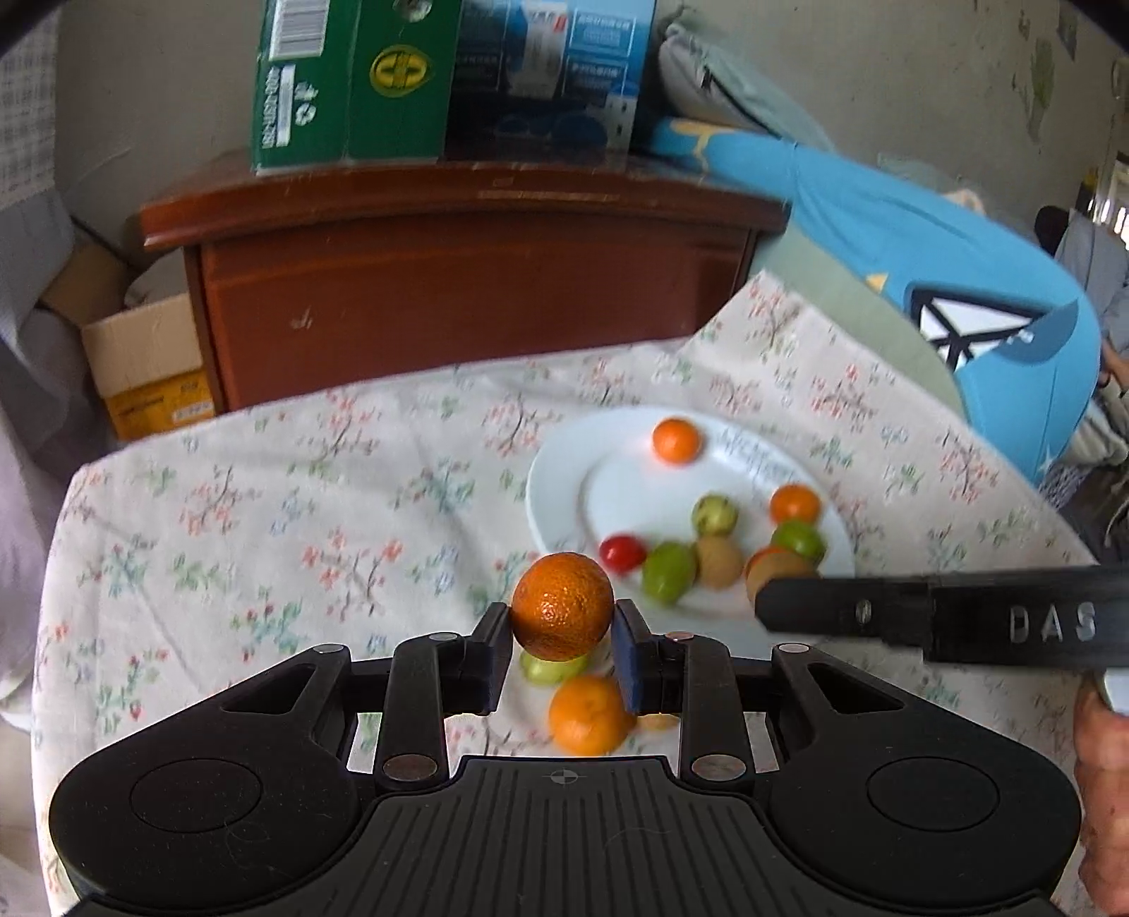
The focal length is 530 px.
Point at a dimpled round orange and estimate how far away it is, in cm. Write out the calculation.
Position in the image: (562, 603)
Edge pixels: (555, 660), (568, 552)
Apparent size = √((568 − 555)² + (660 − 552)²) = 109 px
Real size ≈ 3.1 cm
Distance = focal length × real size ÷ apparent size = 530 × 3.1 ÷ 109 = 15.1 cm
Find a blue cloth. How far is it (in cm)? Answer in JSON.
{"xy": [900, 237], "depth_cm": 31.2}
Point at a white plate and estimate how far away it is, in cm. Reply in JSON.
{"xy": [598, 479], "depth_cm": 32.5}
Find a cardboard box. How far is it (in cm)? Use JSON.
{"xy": [354, 77], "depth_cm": 20.6}
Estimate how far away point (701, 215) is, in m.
0.364
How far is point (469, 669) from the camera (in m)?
0.107
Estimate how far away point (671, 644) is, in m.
0.108
